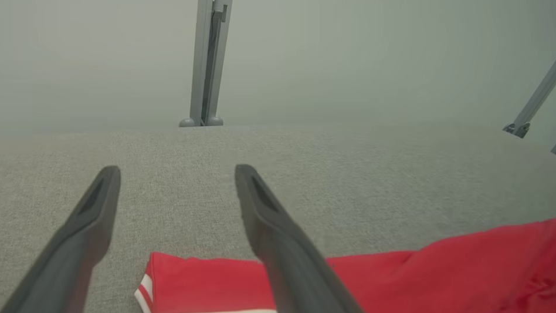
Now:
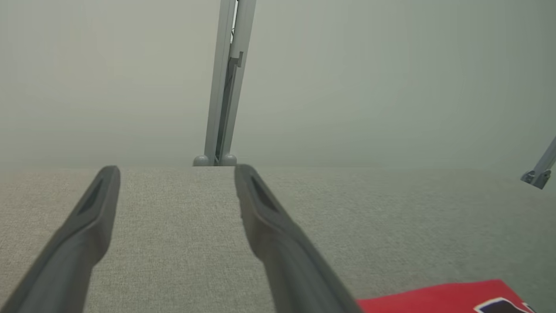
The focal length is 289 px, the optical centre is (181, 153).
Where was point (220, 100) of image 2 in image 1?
[204, 59]
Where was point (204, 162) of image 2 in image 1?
[190, 124]
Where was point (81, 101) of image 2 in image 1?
[56, 65]
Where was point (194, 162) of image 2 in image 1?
[180, 125]
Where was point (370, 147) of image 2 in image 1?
[357, 103]
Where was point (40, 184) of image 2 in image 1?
[15, 150]
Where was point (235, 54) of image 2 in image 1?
[219, 8]
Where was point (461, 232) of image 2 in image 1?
[449, 179]
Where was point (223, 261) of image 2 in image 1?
[210, 216]
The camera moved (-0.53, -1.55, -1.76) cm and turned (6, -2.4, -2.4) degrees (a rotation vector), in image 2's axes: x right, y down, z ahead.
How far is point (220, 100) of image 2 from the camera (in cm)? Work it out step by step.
Match in image 1: (204, 59)
Lens distortion: small
Corrected for the turn = (204, 59) rotated by (-6, 2.4, 2.4) degrees = (219, 92)
Parallax in y = 92 − 100 = -8 px, too small to triangulate
Depth ≈ 68.7 cm
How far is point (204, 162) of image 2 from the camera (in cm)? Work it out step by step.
Match in image 1: (190, 124)
Lens distortion: small
Corrected for the turn = (190, 124) rotated by (-6, 2.4, 2.4) degrees = (203, 155)
Parallax in y = 155 − 162 = -7 px, too small to triangulate
Depth ≈ 75.1 cm
